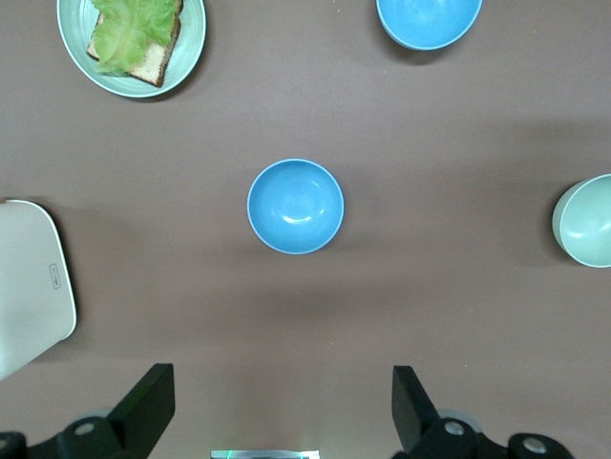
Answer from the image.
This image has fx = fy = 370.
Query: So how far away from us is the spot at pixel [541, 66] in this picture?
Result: About 52.0 cm
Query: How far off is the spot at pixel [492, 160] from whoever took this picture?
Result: About 54.8 cm
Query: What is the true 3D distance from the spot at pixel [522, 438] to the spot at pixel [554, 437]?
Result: About 72.4 cm
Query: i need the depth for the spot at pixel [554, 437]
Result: About 64.2 cm
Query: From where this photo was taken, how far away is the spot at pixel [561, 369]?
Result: About 61.6 cm
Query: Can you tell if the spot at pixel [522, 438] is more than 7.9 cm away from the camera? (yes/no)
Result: Yes
